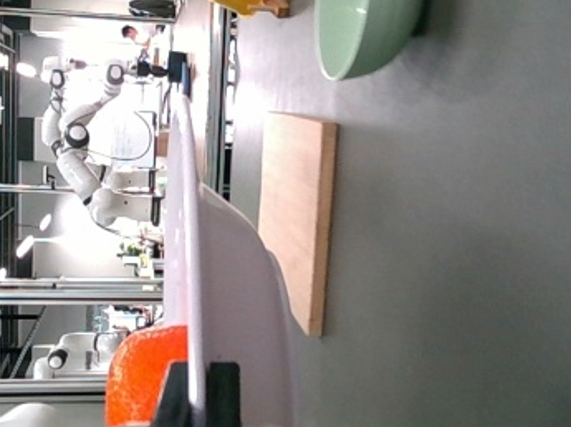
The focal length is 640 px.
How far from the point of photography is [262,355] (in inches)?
7.16

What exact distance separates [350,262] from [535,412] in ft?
1.00

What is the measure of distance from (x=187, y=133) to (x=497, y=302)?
0.812ft

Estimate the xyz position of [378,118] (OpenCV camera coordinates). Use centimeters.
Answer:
(8.0, -8.4, 56.8)

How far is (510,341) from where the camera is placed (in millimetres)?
369

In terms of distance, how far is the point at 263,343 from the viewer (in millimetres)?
184

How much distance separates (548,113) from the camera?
13.33 inches

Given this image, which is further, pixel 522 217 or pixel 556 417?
pixel 522 217

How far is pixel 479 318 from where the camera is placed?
401mm

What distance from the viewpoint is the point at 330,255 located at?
699mm

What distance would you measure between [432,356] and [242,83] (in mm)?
936

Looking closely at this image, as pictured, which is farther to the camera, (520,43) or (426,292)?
(426,292)

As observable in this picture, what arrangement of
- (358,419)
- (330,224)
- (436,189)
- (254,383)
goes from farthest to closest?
(330,224) → (358,419) → (436,189) → (254,383)

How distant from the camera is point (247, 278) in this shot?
19.3 cm

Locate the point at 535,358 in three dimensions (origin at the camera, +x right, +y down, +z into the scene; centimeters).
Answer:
(12.9, 7.5, 34.7)

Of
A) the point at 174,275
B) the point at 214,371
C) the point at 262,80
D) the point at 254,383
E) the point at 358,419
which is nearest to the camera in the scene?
the point at 214,371

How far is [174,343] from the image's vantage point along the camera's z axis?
241 millimetres

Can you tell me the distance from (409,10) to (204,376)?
0.38 m

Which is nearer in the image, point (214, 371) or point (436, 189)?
point (214, 371)

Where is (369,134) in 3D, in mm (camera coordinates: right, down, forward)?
(76, -72, 590)

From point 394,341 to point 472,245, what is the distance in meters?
0.15

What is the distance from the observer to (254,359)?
17.9cm

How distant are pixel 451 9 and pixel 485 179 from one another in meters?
0.13
